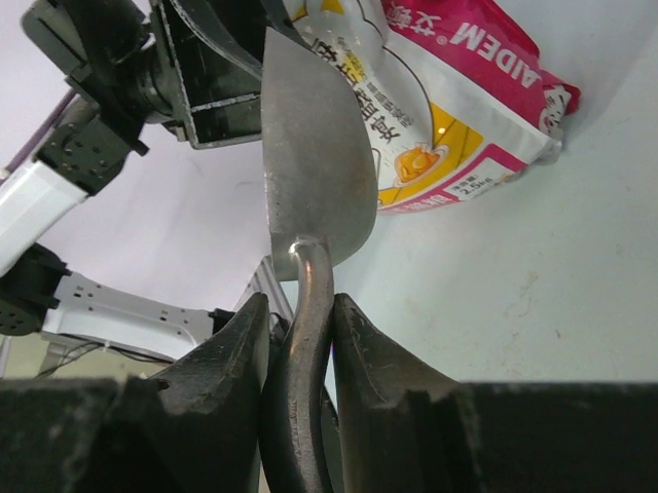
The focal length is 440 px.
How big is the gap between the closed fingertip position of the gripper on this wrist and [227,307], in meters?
0.85

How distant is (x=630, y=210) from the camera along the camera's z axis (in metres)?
0.35

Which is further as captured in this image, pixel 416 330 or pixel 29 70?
pixel 29 70

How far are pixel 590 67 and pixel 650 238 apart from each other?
0.19 metres

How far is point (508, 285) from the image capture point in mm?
417

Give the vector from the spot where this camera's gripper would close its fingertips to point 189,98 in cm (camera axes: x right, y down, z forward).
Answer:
(-7.2, -10.6, 10.7)

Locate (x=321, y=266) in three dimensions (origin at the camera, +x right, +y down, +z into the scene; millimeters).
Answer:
(-3, 6, 132)

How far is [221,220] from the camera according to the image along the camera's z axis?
870 millimetres

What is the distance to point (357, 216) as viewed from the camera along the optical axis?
156 mm

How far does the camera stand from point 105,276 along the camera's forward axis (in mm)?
850

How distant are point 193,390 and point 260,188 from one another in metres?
0.81

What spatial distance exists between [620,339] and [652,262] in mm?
60

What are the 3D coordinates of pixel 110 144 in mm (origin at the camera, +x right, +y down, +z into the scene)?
(-172, -80, 336)

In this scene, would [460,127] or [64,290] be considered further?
[64,290]

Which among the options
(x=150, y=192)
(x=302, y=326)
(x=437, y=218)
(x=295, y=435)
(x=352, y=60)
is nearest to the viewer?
(x=295, y=435)

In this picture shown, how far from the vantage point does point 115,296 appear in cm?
53.9

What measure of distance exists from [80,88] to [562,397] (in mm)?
367

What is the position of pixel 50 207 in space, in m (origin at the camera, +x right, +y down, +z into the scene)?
(-0.252, -0.035, 0.384)

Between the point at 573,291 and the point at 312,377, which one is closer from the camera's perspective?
the point at 312,377

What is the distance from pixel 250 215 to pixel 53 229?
36.3 cm

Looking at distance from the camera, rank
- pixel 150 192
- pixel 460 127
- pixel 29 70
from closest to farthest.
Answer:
1. pixel 460 127
2. pixel 29 70
3. pixel 150 192

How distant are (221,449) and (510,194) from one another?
0.45 meters

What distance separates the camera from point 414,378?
0.253 feet

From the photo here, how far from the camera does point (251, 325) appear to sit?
0.354 feet

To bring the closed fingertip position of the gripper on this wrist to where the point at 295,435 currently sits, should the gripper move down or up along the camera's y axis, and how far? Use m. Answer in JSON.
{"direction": "down", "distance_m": 0.024}

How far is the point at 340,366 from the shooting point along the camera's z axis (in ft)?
0.35

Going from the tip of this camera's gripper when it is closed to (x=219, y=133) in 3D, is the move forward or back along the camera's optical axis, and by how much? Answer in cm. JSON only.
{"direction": "forward", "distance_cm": 11.7}
